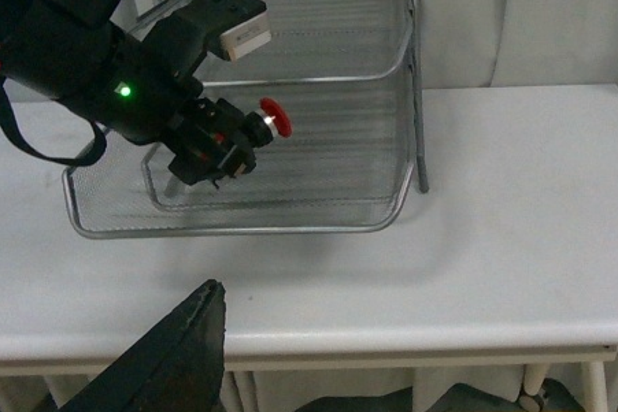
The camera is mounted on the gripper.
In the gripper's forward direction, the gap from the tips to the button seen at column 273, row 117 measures 30.0 centimetres.
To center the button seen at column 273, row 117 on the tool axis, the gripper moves 9.1 centimetres to the left and 11.0 centimetres down.
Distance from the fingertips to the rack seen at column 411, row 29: 41.6 centimetres.
